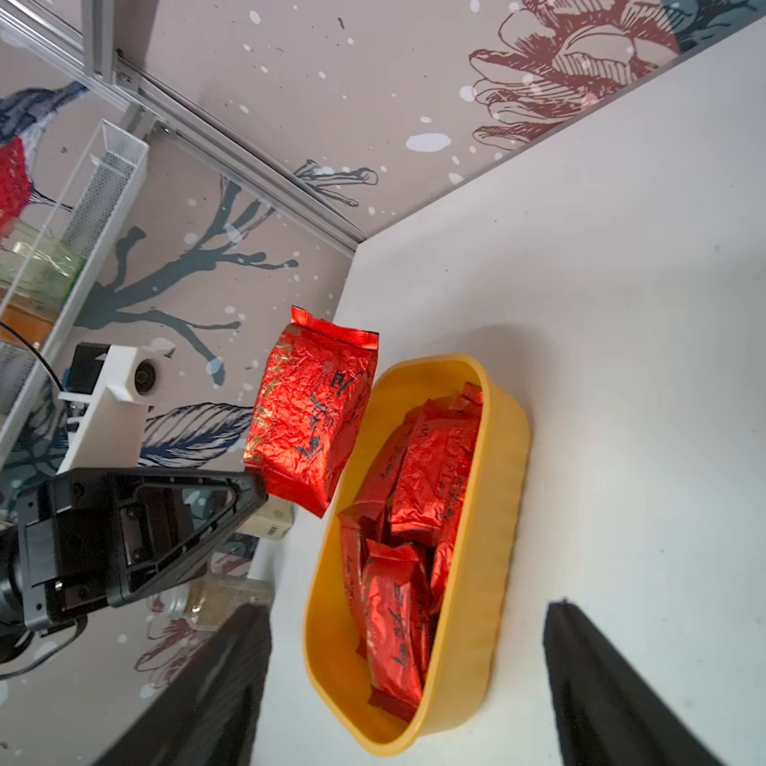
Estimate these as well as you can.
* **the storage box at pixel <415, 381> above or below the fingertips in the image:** above
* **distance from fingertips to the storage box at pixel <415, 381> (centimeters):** 29.5
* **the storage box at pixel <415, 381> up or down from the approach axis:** down
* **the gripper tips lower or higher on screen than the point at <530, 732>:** higher
